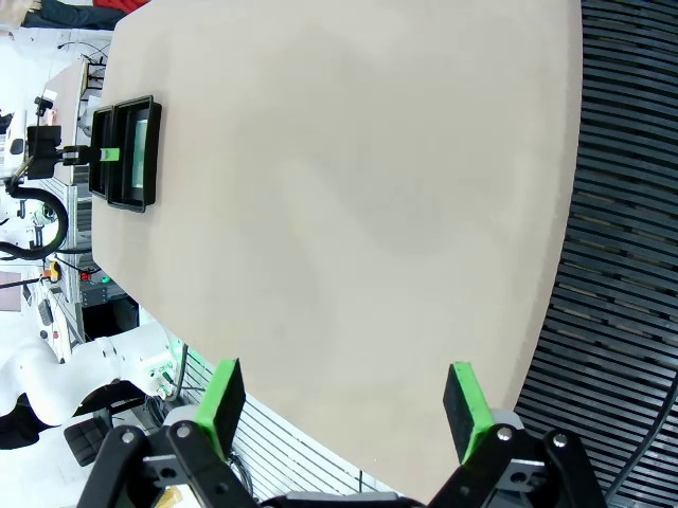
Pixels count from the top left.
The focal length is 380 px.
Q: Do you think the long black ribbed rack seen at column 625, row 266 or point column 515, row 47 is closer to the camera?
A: The long black ribbed rack seen at column 625, row 266.
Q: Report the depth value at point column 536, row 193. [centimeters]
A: 24.6 cm.
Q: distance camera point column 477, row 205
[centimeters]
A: 27.6 cm.
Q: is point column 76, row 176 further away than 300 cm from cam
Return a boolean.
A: False
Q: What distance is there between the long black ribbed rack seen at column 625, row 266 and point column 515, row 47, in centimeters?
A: 17.9 cm.
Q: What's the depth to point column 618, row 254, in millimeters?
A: 199 mm.
